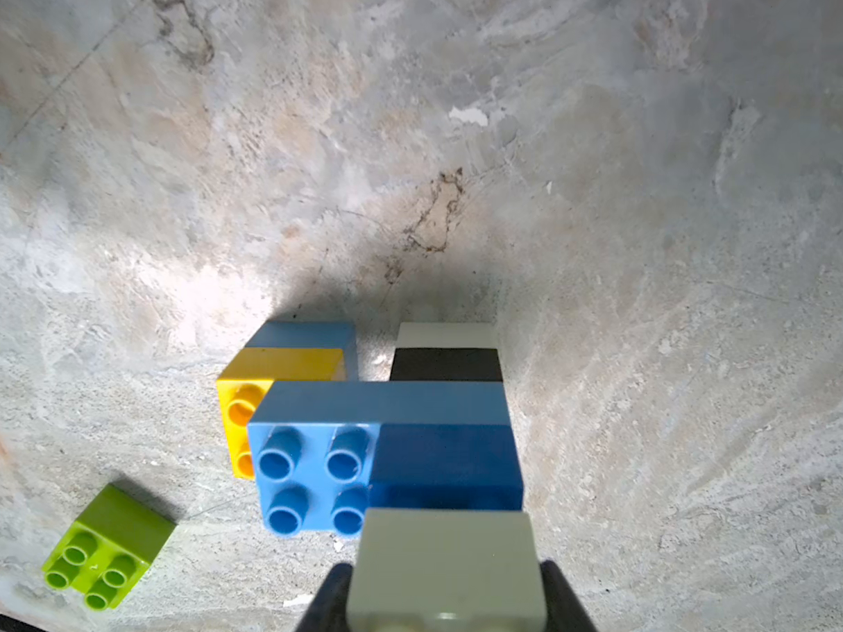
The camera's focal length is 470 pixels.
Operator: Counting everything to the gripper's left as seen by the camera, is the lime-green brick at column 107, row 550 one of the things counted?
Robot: yes
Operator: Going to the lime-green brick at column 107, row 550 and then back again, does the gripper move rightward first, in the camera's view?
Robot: no
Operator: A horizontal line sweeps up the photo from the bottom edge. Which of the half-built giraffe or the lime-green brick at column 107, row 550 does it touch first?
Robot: the lime-green brick
